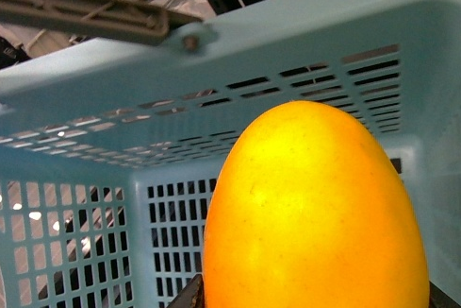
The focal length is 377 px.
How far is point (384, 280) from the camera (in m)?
0.07
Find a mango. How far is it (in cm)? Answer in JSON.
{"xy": [311, 251], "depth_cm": 7.1}
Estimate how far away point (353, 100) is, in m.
0.20
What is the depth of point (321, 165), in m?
0.07
